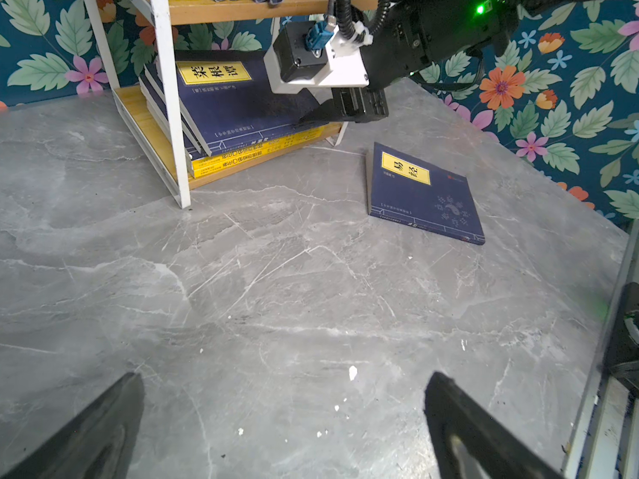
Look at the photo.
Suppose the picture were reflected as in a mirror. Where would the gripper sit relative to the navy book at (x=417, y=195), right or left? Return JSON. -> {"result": "right"}
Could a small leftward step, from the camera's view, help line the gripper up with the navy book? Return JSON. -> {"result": "no"}
